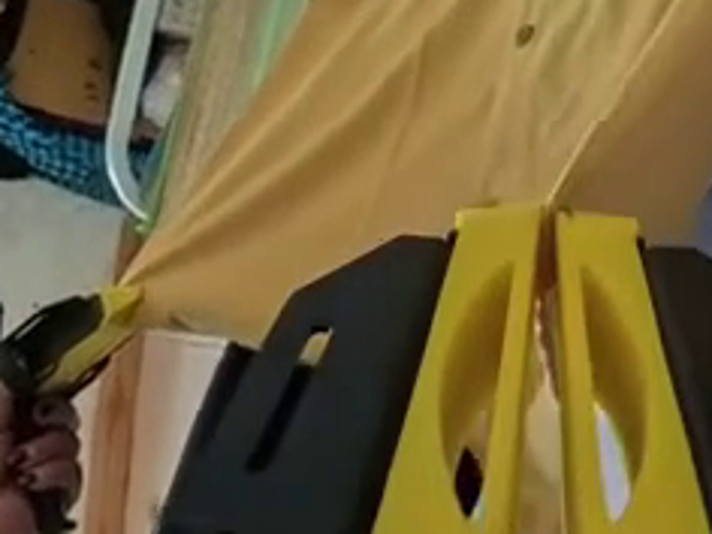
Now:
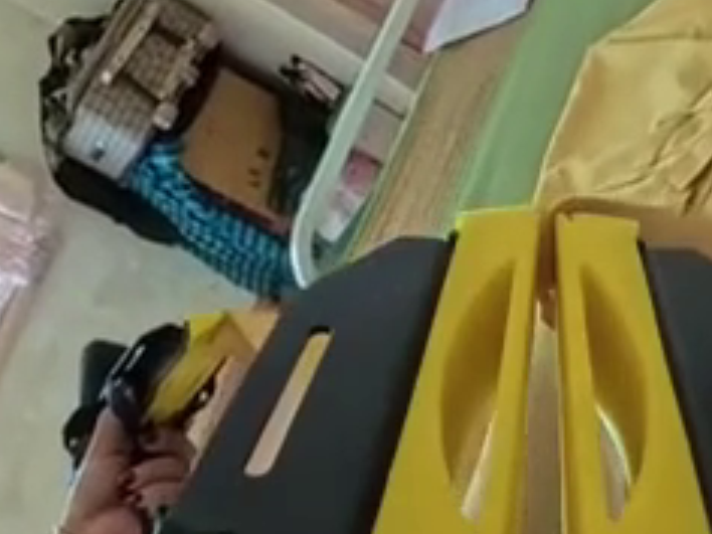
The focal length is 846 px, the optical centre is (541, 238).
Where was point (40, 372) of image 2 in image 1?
out of view
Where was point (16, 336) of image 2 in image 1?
out of view
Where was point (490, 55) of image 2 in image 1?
out of view
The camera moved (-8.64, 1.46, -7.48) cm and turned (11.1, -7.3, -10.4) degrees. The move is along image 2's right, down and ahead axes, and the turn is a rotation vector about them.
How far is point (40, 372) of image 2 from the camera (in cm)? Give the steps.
Same point in image 1: out of view, so can't triangulate
Depth by eye ≈ 301.5 cm
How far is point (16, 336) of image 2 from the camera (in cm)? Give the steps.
Same point in image 1: out of view, so can't triangulate
Depth by eye ≈ 297.2 cm
